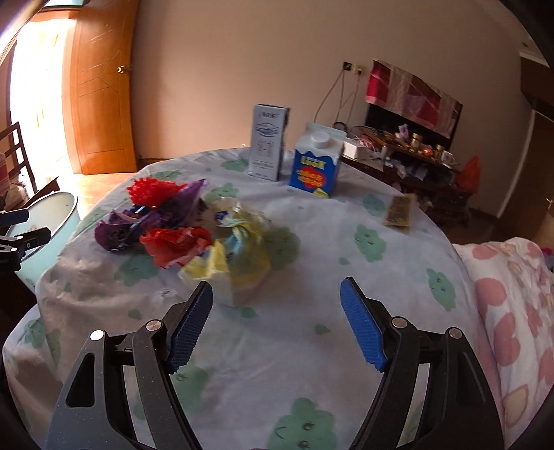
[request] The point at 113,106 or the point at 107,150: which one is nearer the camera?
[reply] the point at 113,106
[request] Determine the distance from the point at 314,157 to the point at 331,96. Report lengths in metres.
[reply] 1.44 m
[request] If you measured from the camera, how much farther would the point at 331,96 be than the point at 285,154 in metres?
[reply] 0.91 m
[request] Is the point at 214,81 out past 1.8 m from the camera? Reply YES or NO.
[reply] NO
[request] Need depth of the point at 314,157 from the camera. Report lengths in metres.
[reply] 0.33 m
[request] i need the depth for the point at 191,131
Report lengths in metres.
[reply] 1.56 m
